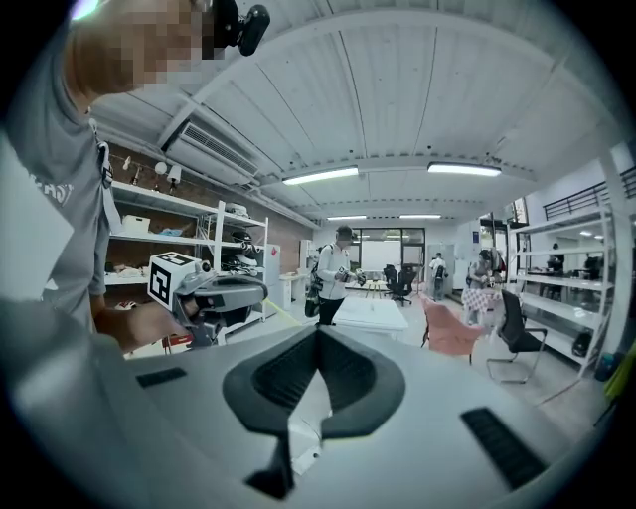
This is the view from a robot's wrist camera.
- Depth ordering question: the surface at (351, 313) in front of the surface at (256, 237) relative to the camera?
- yes
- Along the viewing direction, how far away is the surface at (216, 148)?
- Somewhere near 1.29 meters.
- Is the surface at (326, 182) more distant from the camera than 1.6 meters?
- yes
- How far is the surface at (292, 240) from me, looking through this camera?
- Estimated at 4.24 meters.
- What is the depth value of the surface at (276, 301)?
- Depth: 2.84 meters.
